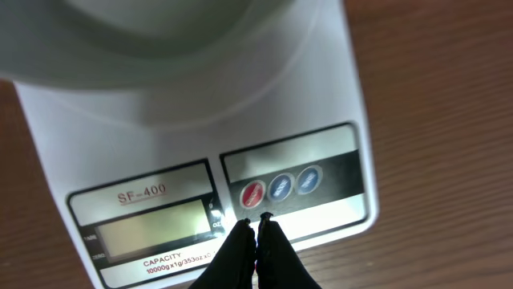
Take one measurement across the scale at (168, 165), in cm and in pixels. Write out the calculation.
Physical size ≈ 15.2 cm
Edges: (53, 197), (363, 106)
Apparent size = √((363 − 53)² + (197 − 106)²) = 323 px
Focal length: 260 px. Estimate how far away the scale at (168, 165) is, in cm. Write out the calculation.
Depth = focal length × physical size / apparent size = 260 × 15.2 / 323 = 12.2 cm
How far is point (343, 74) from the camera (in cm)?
12.3
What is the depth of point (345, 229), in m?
0.14
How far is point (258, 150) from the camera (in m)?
0.12
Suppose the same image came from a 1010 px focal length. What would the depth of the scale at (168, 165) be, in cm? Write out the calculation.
Depth = focal length × physical size / apparent size = 1010 × 15.2 / 323 = 47.5 cm
